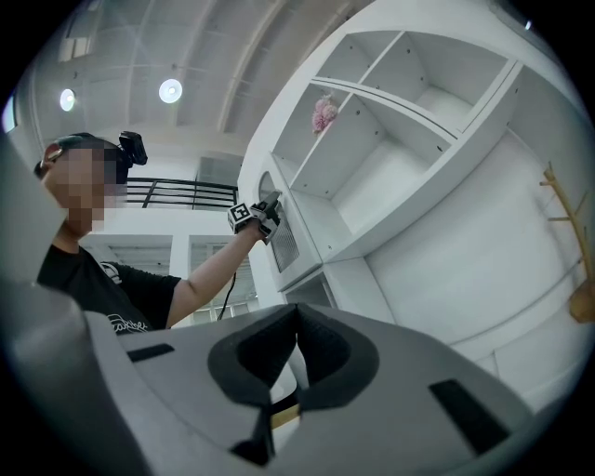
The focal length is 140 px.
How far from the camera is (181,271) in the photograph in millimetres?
1275

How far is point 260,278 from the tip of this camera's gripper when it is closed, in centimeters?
145.5

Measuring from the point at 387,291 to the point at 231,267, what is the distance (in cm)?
52.0

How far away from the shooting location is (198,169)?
3.057 meters

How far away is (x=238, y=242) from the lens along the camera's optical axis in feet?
1.321

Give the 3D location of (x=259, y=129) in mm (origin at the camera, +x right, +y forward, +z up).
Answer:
(-532, 1707, 1535)

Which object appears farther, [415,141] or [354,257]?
[354,257]

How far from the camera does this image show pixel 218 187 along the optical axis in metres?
2.550

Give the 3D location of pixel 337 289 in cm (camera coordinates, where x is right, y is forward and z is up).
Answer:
(10.5, 34.6, -14.0)

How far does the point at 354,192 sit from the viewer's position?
550mm

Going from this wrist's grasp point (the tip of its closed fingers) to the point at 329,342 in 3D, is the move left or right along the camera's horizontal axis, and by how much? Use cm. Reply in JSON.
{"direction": "right", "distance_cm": 2.6}

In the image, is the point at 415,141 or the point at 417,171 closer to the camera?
the point at 415,141

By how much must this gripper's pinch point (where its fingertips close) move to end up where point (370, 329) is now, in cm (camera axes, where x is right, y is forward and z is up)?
(4.8, -4.2, 0.1)

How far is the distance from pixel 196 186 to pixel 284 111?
2.213 meters

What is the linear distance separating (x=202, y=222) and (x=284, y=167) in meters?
1.724

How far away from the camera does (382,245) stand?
17.95 inches

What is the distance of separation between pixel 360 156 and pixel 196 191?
9.307ft

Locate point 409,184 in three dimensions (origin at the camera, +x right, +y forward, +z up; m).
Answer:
(0.371, 0.375, 0.170)

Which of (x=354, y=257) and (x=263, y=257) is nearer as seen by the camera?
(x=354, y=257)

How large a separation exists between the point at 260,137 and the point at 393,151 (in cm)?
178.4

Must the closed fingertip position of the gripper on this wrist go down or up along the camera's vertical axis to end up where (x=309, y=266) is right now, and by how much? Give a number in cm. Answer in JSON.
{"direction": "down", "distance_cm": 3.4}

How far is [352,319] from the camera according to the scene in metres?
0.077

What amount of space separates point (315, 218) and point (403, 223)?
0.280 metres

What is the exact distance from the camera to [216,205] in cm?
228.2

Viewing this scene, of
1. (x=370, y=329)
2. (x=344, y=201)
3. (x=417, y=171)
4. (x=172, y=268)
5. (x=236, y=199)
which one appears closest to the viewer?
(x=370, y=329)

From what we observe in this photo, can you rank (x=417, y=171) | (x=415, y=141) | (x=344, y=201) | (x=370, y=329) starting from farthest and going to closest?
(x=344, y=201) > (x=417, y=171) > (x=415, y=141) > (x=370, y=329)

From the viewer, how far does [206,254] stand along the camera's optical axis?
2286 millimetres
